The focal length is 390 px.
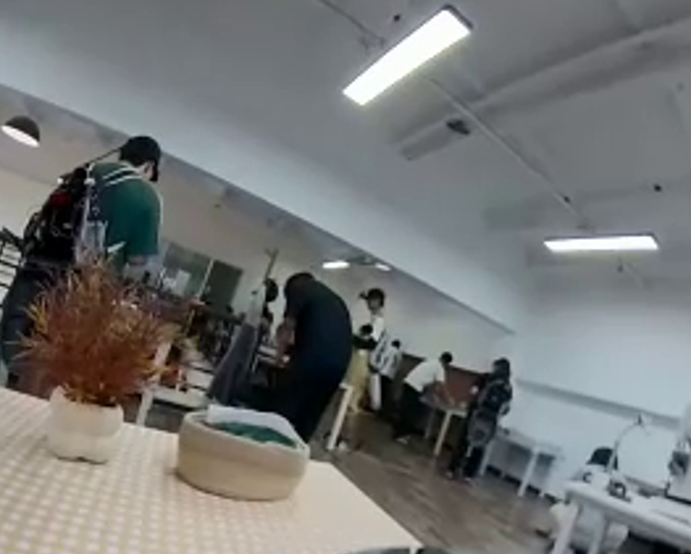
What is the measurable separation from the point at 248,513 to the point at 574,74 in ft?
10.841

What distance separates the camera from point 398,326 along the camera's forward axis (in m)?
5.336

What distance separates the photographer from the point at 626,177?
3135mm

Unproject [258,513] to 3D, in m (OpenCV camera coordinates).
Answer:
(-0.129, 0.321, 0.485)

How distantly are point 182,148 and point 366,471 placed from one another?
10.784ft

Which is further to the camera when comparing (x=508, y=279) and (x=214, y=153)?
(x=508, y=279)

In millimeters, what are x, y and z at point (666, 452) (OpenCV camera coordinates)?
(3271, 1707, 2992)

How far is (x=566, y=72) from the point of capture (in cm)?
256.8

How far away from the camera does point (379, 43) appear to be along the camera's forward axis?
8.281 ft

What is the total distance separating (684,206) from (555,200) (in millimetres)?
1323

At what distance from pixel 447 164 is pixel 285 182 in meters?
1.764

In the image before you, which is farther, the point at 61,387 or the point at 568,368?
the point at 568,368

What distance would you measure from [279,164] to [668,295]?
175.10 inches

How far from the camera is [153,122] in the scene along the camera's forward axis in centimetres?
324.0

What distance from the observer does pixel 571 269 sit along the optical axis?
4.813 meters

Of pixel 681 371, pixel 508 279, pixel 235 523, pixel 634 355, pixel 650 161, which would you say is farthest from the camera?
pixel 508 279

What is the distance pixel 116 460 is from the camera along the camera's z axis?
1.617 feet

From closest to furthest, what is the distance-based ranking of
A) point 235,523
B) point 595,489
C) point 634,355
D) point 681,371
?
1. point 235,523
2. point 595,489
3. point 681,371
4. point 634,355

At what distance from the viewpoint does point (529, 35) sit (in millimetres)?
2538

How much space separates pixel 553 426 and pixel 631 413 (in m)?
0.976

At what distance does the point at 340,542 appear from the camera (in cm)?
46.6

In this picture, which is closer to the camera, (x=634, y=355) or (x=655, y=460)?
(x=655, y=460)

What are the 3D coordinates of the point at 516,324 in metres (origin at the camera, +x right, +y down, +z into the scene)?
(2.301, 0.597, 5.009)
